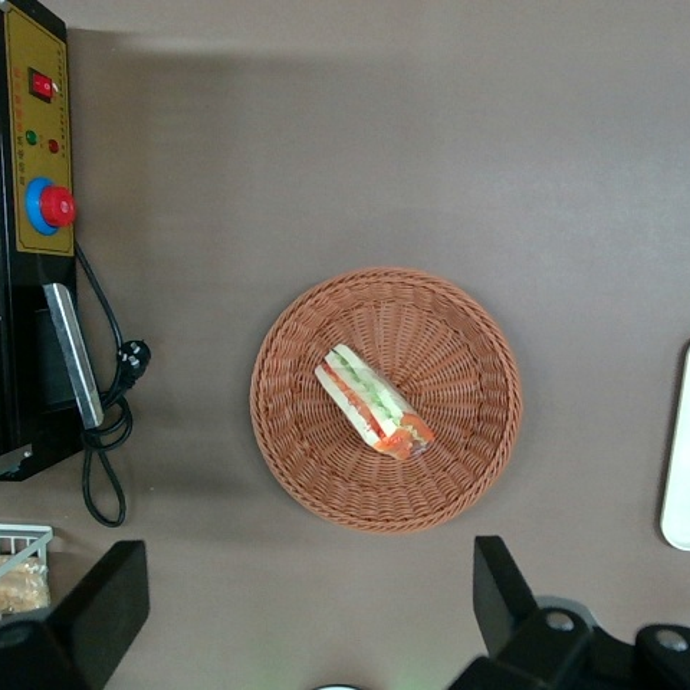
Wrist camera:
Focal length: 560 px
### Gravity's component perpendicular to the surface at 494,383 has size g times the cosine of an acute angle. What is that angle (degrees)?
54 deg

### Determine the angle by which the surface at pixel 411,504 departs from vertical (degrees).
42 deg

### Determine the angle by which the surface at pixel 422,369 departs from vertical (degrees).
90 deg

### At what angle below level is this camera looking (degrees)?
82 deg

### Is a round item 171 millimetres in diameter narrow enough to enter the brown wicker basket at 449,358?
yes

